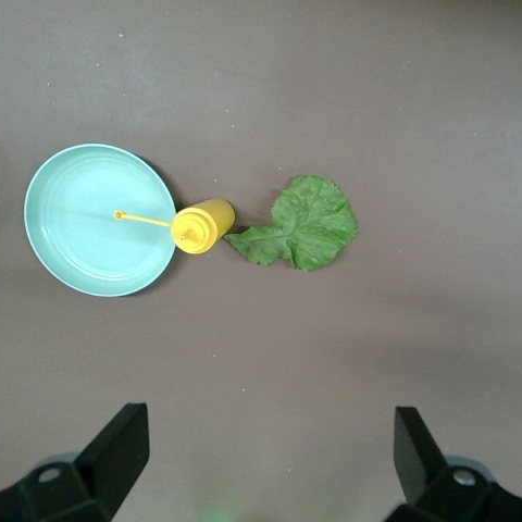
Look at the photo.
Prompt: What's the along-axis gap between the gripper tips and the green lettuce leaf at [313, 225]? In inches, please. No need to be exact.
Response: ~16 inches

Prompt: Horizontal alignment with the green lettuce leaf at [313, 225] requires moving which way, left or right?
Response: right

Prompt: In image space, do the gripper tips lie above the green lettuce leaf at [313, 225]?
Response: no

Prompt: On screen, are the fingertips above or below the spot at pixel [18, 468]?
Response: above

